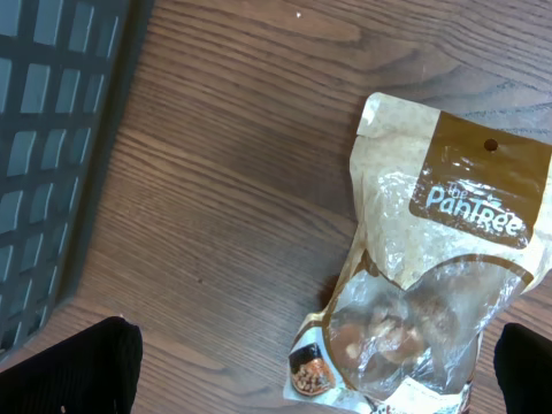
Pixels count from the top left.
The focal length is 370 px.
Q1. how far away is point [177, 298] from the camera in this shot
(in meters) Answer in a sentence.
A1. I'd say 0.324 m.

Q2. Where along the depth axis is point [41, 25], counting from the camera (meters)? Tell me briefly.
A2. 0.189 m or so.

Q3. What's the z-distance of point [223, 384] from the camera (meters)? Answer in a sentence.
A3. The depth is 0.327 m.

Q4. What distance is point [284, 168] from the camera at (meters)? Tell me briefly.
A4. 0.276 m or so.

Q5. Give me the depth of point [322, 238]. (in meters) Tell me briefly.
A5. Depth: 0.276 m.

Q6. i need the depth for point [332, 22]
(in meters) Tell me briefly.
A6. Around 0.248 m.

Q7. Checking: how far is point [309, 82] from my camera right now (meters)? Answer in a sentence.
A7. It's 0.259 m away.

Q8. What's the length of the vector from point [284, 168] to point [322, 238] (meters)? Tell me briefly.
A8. Close to 0.059 m.

